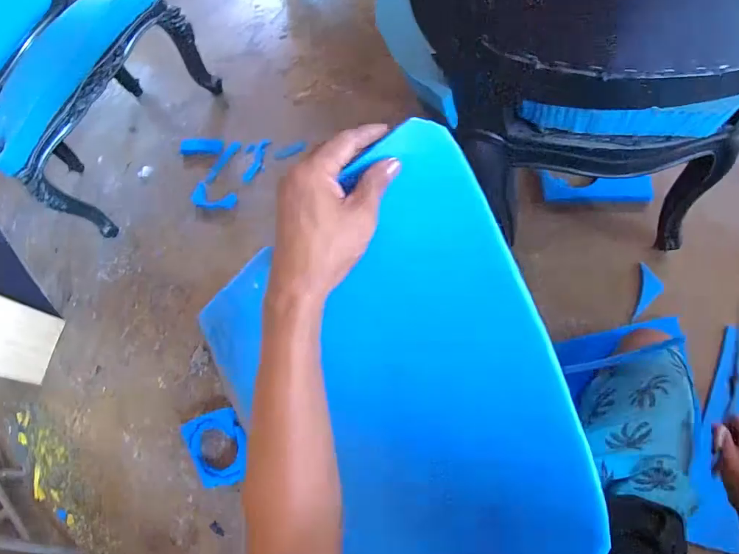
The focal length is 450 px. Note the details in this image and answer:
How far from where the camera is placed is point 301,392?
315 millimetres

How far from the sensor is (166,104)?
4.327 ft

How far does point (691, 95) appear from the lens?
33.4cm

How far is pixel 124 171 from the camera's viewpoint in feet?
4.299

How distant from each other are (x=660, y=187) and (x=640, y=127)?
474 millimetres

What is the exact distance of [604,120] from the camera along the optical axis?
0.408 m

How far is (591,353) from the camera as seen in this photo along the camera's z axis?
705mm

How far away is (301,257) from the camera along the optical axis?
30.3cm

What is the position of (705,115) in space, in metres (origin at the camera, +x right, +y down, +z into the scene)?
(0.351, -0.185, 0.366)

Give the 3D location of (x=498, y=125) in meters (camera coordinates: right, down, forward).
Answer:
(0.140, -0.173, 0.477)

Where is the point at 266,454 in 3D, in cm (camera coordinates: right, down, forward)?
(-8.0, 12.8, 31.0)

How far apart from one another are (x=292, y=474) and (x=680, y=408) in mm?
508

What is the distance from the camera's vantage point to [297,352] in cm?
31.0

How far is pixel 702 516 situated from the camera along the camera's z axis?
0.542 metres

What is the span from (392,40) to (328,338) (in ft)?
1.103
